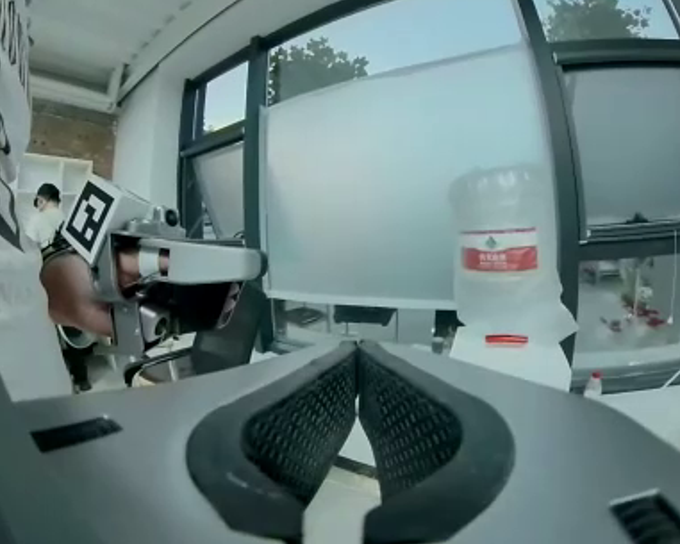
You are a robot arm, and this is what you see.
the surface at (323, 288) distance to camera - 5.2 ft.
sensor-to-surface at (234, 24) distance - 4.3 ft.
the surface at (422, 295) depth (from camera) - 4.3 ft.
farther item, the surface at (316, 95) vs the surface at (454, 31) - The surface at (316, 95).
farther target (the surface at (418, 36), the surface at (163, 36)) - The surface at (163, 36).
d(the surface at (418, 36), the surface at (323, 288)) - 4.9 ft.
